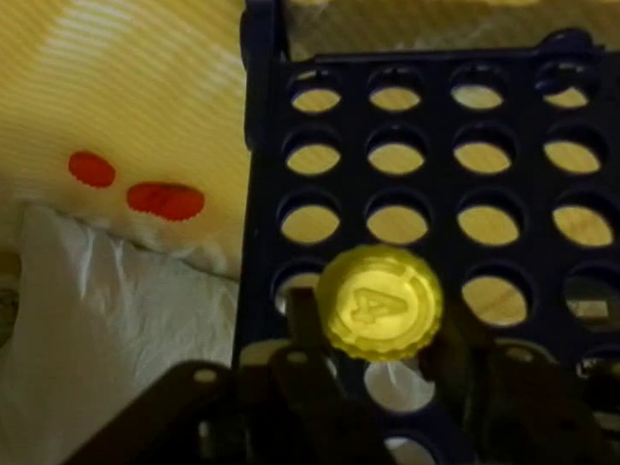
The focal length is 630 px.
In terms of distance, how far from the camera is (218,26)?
1.060 ft

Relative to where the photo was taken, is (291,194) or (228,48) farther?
(228,48)

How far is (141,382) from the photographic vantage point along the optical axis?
47.6 cm

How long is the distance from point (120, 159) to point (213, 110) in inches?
3.16

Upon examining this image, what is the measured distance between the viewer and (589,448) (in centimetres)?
9.5

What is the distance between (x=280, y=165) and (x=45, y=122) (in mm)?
193

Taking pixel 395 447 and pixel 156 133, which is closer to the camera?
pixel 395 447

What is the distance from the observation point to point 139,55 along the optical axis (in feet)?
1.100

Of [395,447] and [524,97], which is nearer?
[395,447]

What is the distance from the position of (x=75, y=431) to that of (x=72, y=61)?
0.294 meters

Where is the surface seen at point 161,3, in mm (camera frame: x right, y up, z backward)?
(-74, 113, -308)

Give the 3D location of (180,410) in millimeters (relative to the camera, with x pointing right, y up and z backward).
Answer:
(-23, -31, -106)

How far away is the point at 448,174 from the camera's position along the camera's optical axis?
25.6 cm

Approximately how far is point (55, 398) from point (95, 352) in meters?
0.053

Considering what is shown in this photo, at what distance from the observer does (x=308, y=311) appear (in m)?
0.151

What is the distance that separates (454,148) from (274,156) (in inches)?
2.94

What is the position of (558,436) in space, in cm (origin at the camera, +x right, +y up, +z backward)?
(3.7, -3.1, -9.7)

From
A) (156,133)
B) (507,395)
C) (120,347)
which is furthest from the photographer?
(120,347)

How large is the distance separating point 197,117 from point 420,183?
17.4cm

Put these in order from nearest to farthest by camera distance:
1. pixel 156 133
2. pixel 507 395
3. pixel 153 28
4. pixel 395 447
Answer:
pixel 507 395
pixel 395 447
pixel 153 28
pixel 156 133

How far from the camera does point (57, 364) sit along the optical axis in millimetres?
470

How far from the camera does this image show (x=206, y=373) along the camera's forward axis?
117mm

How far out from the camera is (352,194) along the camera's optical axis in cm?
25.3
